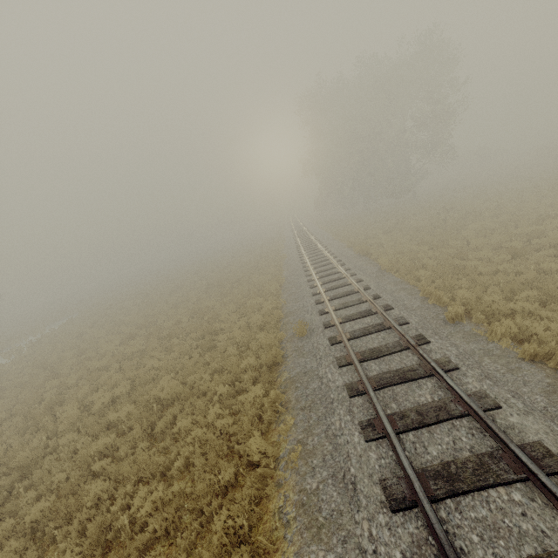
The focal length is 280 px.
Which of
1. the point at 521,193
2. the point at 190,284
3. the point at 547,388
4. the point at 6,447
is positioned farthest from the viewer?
the point at 190,284

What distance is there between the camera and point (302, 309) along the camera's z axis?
12656 mm

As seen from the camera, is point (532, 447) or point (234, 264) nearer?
point (532, 447)

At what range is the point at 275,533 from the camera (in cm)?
470

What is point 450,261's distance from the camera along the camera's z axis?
12914 mm

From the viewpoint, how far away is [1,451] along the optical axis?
30.6 ft

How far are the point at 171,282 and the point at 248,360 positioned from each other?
26.5 metres

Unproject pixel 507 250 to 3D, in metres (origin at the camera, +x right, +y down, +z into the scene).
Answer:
(9.54, -1.18, 11.62)

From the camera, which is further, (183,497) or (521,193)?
(521,193)

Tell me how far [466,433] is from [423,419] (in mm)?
668

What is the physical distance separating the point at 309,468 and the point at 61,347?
22725 millimetres

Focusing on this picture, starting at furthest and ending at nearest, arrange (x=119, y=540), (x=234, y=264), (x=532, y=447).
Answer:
1. (x=234, y=264)
2. (x=119, y=540)
3. (x=532, y=447)

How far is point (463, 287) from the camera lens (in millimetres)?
10367

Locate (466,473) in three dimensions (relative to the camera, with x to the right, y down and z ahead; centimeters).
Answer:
(278, 288, 412)

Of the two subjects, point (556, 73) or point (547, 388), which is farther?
point (556, 73)

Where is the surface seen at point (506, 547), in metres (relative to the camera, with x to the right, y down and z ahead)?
(2.70, 3.19, 3.31)

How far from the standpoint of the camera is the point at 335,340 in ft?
29.0

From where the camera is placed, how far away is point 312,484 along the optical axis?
16.1 feet

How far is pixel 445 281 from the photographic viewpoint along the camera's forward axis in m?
10.8

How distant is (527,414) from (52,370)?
69.0 feet
